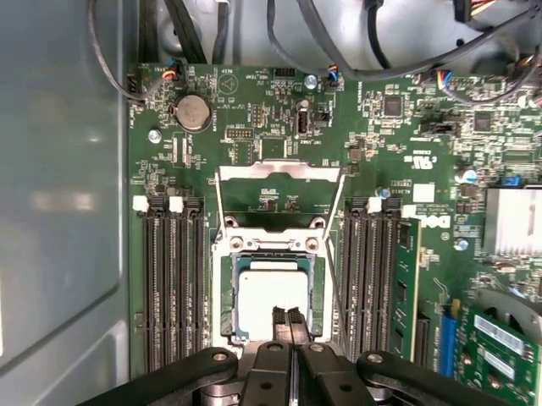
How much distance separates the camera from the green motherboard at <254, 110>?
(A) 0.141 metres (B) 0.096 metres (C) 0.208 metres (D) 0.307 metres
C
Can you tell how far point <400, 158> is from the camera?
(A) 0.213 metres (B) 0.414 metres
A
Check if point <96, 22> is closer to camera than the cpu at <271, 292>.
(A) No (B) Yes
B
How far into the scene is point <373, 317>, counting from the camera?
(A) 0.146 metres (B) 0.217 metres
B
